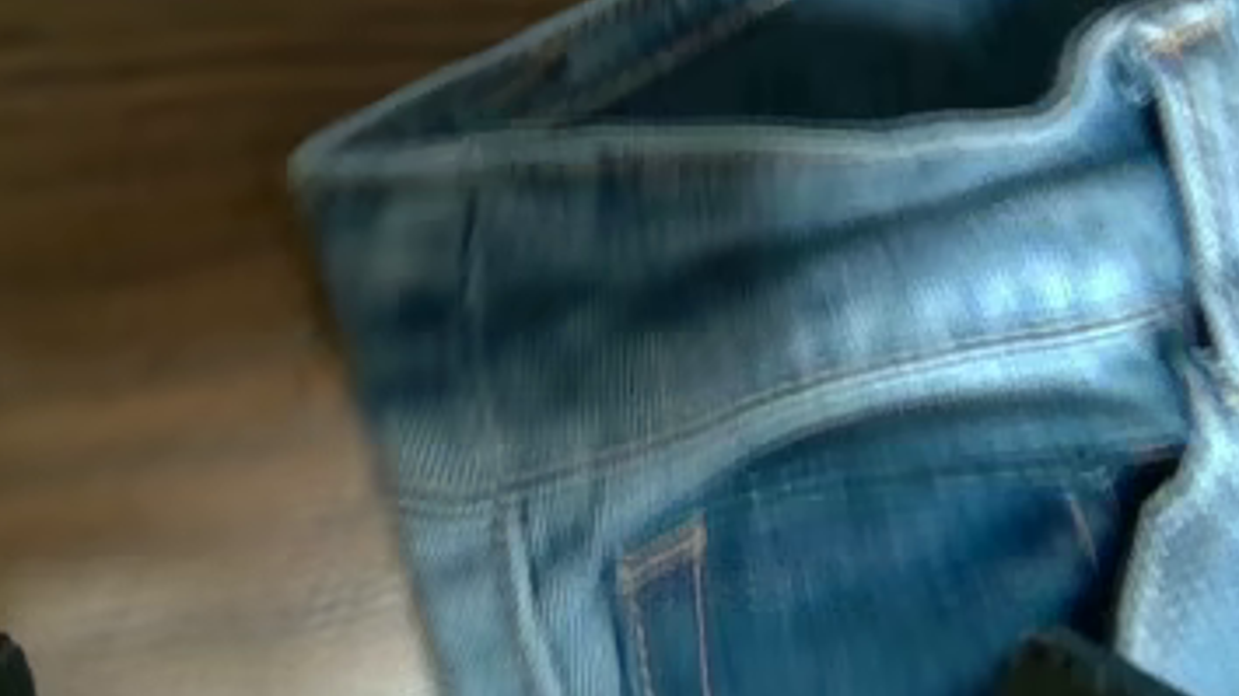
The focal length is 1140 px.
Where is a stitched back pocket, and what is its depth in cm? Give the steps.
Position in the image: (841, 589)
Endpoints: (628, 672), (1120, 548)
Size in the image = sqrt((1120 - 628)**2 + (672 - 548)**2) = 507 px
Real size ~ 6.6 cm
Depth = focal length * real size / size in the image = 1140 * 6.6 / 507 = 14.8 cm
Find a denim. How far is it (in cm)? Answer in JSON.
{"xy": [988, 274], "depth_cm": 13.4}
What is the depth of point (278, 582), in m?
0.130
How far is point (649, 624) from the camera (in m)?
0.137
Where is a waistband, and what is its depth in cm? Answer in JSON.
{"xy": [631, 292], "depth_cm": 13.1}
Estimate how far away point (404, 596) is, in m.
0.134
